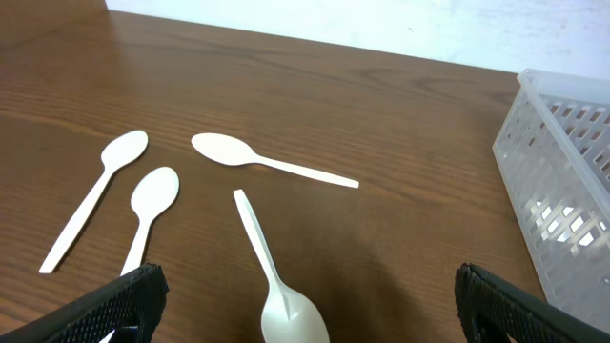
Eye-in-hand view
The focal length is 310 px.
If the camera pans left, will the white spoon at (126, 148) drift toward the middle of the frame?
yes
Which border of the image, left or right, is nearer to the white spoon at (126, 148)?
left
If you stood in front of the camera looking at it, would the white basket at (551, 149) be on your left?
yes
